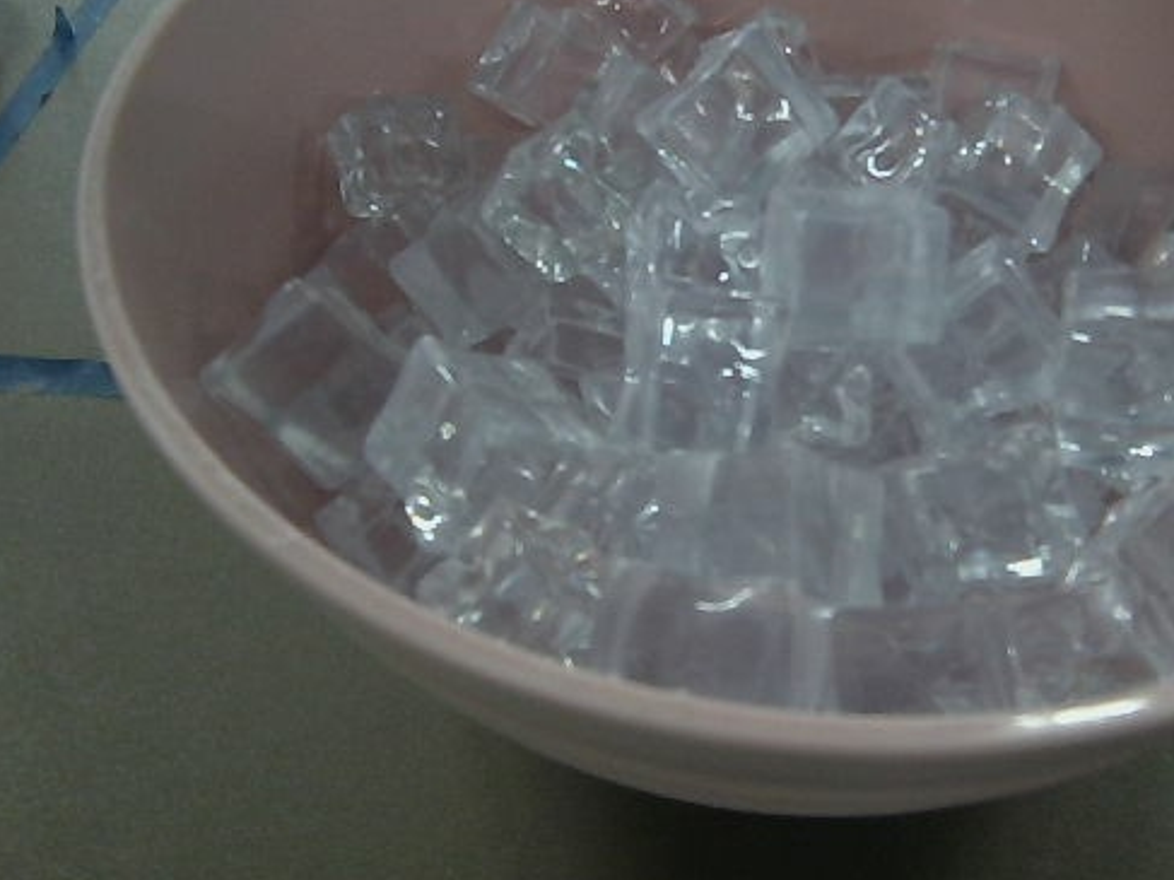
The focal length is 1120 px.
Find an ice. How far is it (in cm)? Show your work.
Pixel: (854, 261)
Opposite edges: (762, 266), (946, 266)
Size in pixels = 946 - 762 = 184 px
Real size ≈ 2.8 cm
Distance = focal length * real size / size in pixels = 1120 * 2.8 / 184 = 17.0 cm
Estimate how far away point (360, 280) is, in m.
0.192
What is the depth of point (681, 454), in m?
0.155
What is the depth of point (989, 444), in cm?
16.6
